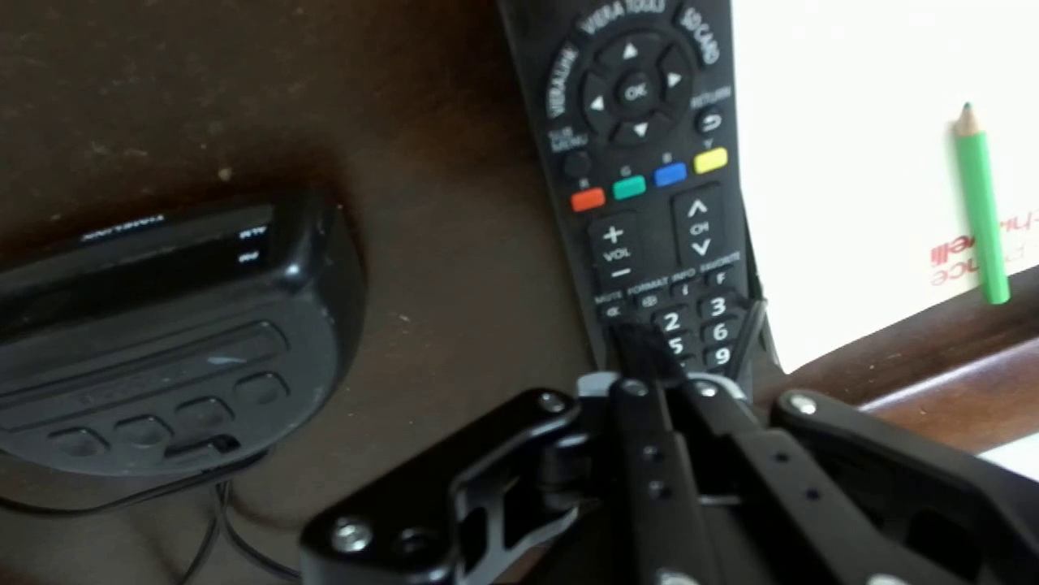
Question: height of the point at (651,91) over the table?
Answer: Its height is 0.025 m.

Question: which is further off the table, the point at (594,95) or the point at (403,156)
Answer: The point at (594,95) is higher.

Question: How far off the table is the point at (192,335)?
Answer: Its height is 0.042 m.

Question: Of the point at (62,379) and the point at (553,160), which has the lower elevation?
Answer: It's the point at (553,160).

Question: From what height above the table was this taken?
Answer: The camera is at 0.155 m.

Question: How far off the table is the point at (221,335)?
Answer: Its height is 0.042 m.

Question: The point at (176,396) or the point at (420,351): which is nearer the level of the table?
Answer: It's the point at (420,351).

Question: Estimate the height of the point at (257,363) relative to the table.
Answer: Its height is 0.041 m.

